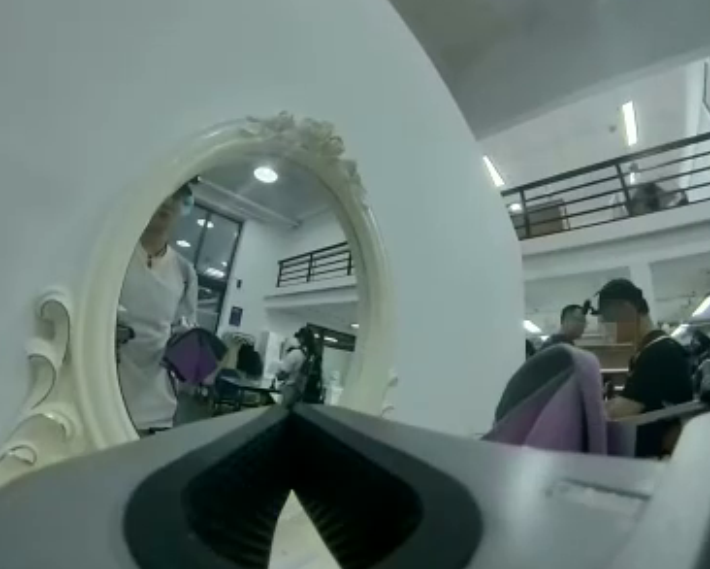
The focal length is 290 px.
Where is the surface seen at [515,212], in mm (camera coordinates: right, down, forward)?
(2244, -950, 3941)

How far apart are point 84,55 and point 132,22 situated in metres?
0.114

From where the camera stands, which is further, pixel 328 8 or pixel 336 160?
pixel 328 8

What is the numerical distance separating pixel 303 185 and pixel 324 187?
54 millimetres

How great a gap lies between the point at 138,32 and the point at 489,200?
1.563m

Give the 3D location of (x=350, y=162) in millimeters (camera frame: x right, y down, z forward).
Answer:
(-3, -244, 563)

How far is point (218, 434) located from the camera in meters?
0.080

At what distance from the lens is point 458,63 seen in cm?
397.7

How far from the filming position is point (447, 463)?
0.073 m

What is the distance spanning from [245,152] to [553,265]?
3.960 m

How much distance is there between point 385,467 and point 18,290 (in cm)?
38.1

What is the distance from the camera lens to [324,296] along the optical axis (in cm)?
56.8

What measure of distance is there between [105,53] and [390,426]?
545 mm

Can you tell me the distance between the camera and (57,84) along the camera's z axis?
0.203m

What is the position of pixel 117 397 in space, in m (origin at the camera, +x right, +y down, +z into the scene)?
(-0.261, 0.136, 0.253)

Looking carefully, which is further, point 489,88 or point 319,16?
point 489,88

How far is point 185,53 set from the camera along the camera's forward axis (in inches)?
13.53

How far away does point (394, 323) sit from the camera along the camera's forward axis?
25.43 inches

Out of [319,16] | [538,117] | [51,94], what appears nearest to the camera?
[51,94]

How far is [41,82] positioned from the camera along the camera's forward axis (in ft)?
0.610

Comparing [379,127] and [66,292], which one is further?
[379,127]

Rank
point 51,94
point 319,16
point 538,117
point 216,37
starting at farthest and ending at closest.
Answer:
point 538,117 > point 319,16 > point 216,37 > point 51,94

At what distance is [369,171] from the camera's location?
2.182 ft
